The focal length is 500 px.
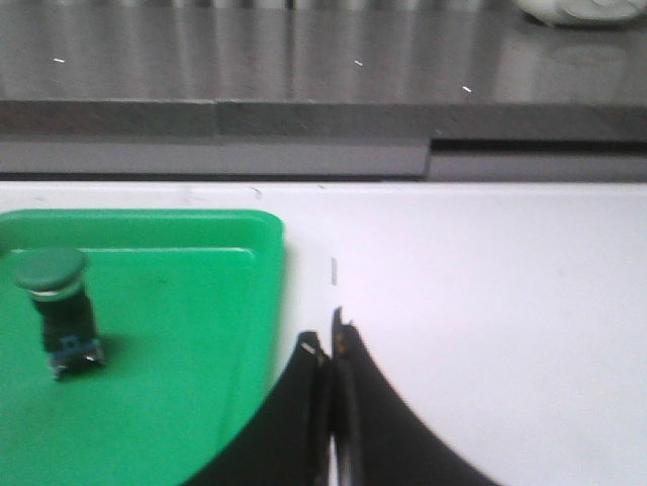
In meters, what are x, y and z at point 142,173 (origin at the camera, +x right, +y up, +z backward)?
(-0.199, 0.064, -0.558)

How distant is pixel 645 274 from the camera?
407 millimetres

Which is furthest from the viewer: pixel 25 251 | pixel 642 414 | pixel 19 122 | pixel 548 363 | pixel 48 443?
pixel 19 122

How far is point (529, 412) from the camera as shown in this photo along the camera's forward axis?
0.950 feet

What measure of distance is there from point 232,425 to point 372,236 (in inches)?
9.65

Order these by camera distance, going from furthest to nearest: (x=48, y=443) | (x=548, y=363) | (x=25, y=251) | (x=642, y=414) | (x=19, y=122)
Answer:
(x=19, y=122) > (x=25, y=251) > (x=548, y=363) > (x=642, y=414) > (x=48, y=443)

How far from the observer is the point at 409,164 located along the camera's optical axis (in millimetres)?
549

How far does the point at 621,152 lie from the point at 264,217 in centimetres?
39.6

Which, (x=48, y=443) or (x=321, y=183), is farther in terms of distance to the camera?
(x=321, y=183)

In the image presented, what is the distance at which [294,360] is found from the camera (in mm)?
96

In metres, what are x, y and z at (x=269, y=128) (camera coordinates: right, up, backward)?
(-0.053, 0.106, -0.514)

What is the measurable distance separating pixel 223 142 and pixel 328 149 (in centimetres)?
11.2

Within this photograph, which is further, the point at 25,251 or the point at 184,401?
the point at 25,251

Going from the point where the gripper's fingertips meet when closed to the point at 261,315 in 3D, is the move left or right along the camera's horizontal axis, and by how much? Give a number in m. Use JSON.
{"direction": "left", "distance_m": 0.041}

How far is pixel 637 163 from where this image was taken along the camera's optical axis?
541 millimetres

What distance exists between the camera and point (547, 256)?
0.43m

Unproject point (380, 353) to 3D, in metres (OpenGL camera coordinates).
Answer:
(0.040, -0.081, -0.329)

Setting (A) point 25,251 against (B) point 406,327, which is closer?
(B) point 406,327

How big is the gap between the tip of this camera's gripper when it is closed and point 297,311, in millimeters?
249

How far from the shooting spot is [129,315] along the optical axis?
0.36m

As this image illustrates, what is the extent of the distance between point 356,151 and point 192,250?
0.21 meters

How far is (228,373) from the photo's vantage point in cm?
31.0

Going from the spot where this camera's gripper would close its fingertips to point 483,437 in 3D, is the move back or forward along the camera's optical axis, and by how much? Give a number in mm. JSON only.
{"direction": "forward", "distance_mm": 158}

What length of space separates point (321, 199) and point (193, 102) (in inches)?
6.36

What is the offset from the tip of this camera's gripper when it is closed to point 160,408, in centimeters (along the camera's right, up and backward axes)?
(-9.5, -7.0, -17.2)

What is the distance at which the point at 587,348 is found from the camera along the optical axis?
33.5cm
